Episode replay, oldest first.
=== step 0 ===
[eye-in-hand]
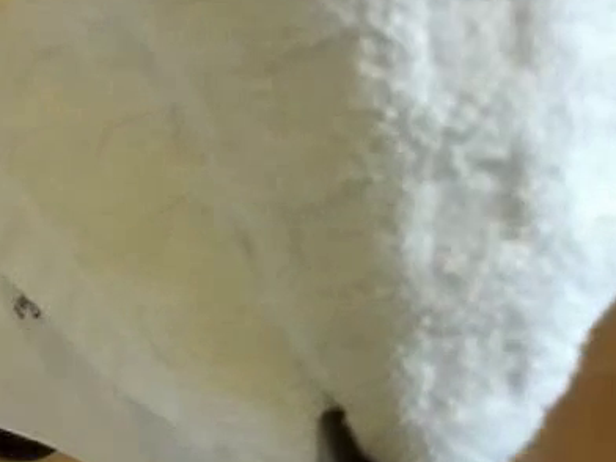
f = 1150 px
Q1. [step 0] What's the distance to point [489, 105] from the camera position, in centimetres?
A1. About 14.1 centimeters.

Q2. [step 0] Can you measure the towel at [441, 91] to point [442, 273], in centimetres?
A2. About 2.2 centimeters.

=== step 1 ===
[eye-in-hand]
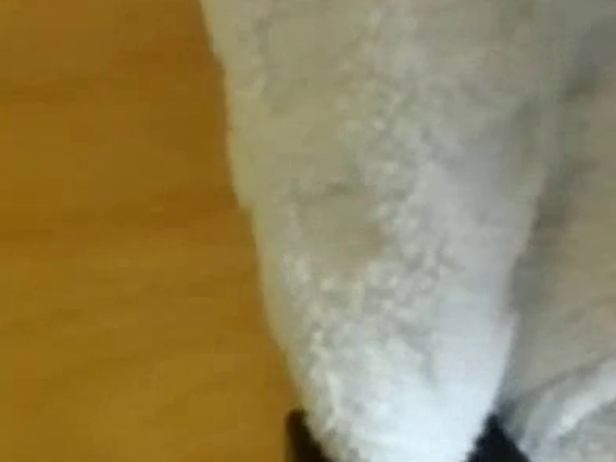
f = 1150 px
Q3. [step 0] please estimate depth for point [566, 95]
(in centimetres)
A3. About 14.3 centimeters.

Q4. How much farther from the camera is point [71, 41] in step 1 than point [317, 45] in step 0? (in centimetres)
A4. 4.7 centimeters.

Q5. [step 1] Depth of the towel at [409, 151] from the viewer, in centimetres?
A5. About 14.6 centimeters.

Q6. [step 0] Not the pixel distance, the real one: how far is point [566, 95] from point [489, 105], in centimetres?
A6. About 1.0 centimeters.

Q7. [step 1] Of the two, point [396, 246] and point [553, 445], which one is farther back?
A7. Point [553, 445].

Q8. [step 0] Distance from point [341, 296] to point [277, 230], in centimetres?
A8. About 1.2 centimeters.

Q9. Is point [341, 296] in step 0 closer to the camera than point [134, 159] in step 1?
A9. Yep.

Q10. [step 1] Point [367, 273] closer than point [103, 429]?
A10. Yep.

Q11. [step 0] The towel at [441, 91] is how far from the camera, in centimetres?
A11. About 14.0 centimeters.

